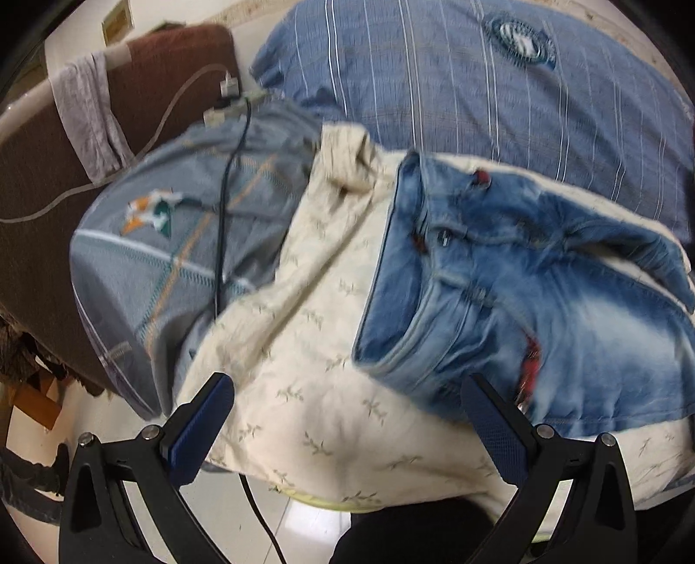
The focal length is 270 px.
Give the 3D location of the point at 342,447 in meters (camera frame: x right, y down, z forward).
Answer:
(-0.002, 0.108, 0.171)

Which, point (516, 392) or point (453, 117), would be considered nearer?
point (516, 392)

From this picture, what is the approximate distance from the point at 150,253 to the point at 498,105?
0.57m

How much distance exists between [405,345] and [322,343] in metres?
0.08

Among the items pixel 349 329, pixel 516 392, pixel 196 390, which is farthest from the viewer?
pixel 349 329

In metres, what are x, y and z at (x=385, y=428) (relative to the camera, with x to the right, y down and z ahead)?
(0.028, 0.095, 0.178)

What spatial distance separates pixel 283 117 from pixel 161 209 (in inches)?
12.12

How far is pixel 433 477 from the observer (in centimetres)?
14.7

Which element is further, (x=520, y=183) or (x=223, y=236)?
(x=520, y=183)

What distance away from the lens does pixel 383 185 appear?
0.37m

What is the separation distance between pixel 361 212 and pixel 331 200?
0.04 metres

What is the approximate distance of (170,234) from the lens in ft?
0.75

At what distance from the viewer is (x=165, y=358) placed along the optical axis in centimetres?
20.4

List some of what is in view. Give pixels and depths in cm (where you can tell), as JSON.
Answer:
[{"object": "waistband", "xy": [408, 278], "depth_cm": 21.3}, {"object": "grey cushion", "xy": [183, 243], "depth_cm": 23.1}, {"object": "black cable", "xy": [221, 226]}]

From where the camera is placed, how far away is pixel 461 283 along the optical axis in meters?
0.21

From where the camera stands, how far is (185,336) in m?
0.22

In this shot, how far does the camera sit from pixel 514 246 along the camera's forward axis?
24.0cm

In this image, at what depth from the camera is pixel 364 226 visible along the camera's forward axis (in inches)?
12.92
